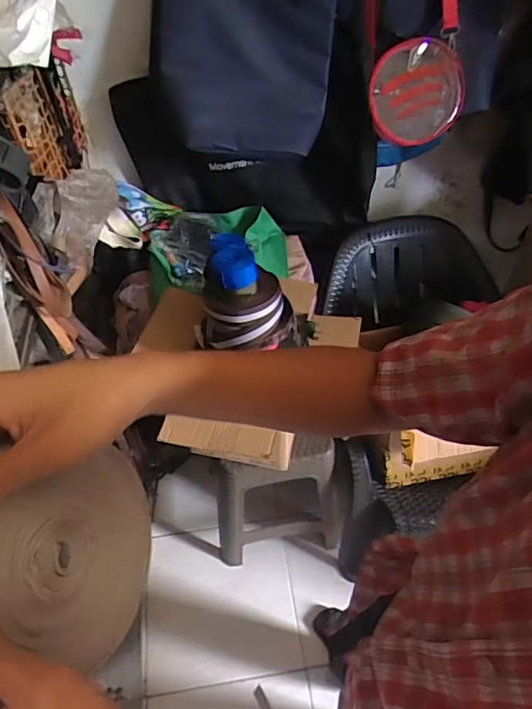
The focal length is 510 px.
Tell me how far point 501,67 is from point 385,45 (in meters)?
0.289

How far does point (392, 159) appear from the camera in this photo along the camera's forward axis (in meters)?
1.331

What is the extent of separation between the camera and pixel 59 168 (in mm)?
1006

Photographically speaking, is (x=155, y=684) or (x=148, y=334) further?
(x=155, y=684)

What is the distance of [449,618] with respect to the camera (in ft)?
1.105

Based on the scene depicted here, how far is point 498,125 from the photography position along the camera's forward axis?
134.5cm

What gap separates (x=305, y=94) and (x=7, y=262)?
0.720m

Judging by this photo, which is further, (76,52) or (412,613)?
(76,52)

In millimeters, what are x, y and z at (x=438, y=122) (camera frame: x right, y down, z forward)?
(389, -524, 1140)

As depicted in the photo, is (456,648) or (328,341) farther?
(328,341)

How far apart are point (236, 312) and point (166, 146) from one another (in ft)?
2.001

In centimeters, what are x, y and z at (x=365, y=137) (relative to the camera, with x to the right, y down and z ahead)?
(24.6, -53.4, 124.4)

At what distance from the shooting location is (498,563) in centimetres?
28.8

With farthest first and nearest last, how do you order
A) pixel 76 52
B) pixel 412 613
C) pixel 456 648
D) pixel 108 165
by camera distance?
pixel 108 165
pixel 76 52
pixel 412 613
pixel 456 648

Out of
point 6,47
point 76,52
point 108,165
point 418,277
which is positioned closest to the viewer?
point 6,47

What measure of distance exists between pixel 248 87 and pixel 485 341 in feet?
2.982

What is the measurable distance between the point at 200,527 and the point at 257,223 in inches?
36.21

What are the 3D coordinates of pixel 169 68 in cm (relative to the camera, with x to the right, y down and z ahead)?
(-19.5, -57.6, 101.7)

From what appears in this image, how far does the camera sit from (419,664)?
340mm

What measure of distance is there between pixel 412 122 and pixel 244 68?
15.43 inches

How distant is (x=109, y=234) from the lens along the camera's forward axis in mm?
1294

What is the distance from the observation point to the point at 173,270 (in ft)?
4.242

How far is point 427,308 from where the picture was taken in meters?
1.154
